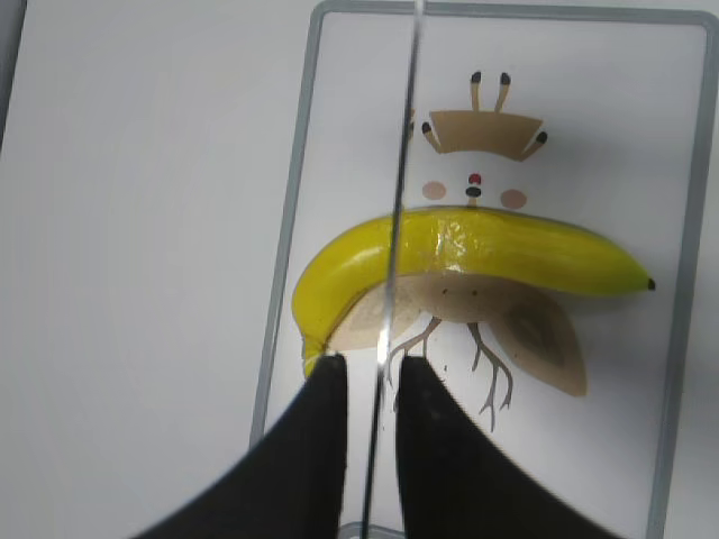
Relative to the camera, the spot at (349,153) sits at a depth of 319 mm.
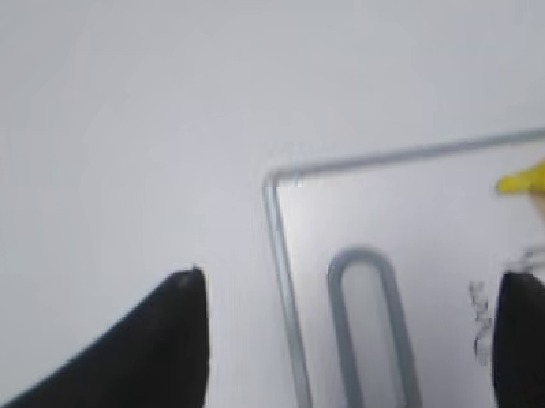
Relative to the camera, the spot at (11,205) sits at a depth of 419 mm.
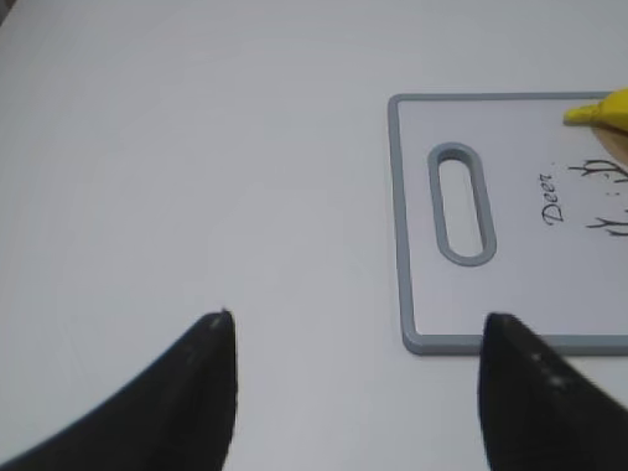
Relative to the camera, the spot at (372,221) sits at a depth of 432 mm.
